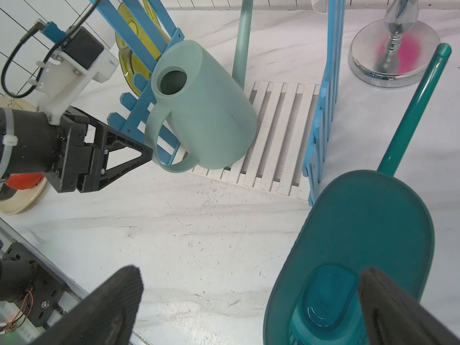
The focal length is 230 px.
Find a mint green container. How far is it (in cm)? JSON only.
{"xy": [203, 104], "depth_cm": 31.2}
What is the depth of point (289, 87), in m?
0.473
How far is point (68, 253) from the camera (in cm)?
46.2
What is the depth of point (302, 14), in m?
0.569
